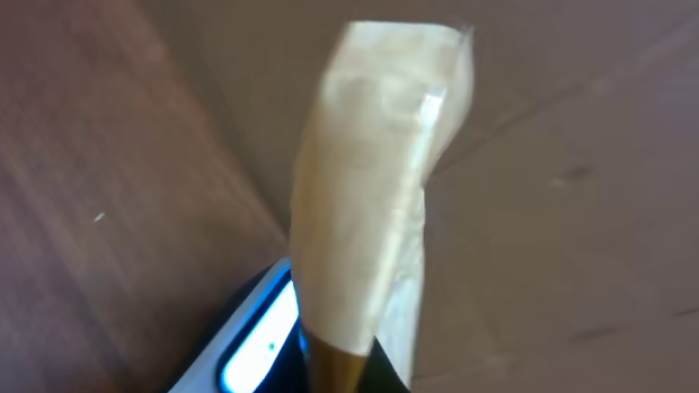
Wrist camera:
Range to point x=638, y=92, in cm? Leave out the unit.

19

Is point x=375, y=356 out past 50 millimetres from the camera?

yes

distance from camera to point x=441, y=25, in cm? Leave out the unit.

24

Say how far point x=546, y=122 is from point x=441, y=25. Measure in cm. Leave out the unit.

9

